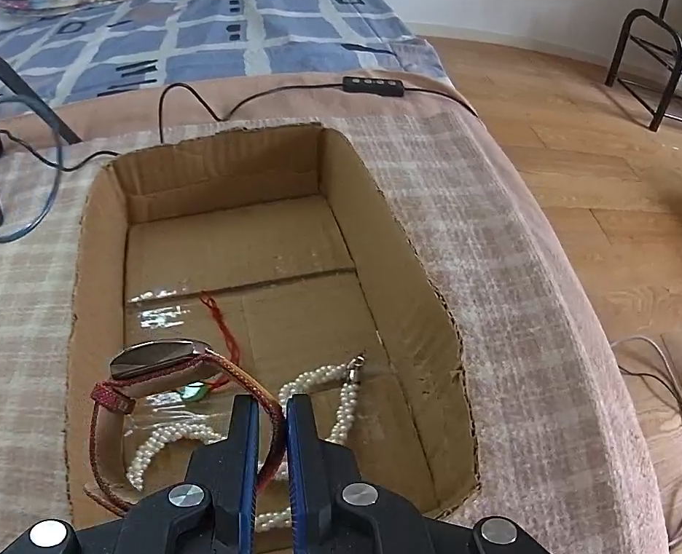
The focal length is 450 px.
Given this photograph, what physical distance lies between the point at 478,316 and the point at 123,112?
1.349 feet

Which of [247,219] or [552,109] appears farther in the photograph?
[552,109]

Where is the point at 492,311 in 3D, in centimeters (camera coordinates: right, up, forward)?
(10.1, -2.2, 28.3)

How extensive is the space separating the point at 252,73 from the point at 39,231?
342 millimetres

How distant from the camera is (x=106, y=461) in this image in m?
0.179

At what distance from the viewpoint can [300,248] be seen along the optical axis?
0.996ft

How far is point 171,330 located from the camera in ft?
0.840

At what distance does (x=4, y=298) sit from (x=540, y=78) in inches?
64.28

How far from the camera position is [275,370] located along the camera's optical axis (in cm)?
24.6

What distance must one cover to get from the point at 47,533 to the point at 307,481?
5.1 centimetres

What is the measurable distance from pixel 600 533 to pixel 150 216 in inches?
14.45

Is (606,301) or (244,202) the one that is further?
(606,301)

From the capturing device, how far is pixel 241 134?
11.62 inches

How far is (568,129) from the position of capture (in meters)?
1.147

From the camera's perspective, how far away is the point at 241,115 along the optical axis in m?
0.426

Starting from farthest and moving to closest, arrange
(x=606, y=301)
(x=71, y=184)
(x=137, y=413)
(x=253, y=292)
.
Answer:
(x=606, y=301), (x=71, y=184), (x=253, y=292), (x=137, y=413)

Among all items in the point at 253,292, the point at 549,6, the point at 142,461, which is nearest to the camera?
the point at 142,461

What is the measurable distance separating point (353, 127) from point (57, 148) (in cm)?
30.4

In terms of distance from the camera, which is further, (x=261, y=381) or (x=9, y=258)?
(x=9, y=258)

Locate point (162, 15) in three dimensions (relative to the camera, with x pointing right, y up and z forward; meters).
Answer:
(-0.326, 0.517, 0.715)

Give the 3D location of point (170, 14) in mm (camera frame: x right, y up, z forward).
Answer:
(-312, 521, 722)

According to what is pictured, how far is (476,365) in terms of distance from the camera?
260 millimetres

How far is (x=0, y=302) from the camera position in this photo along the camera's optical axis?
260 mm
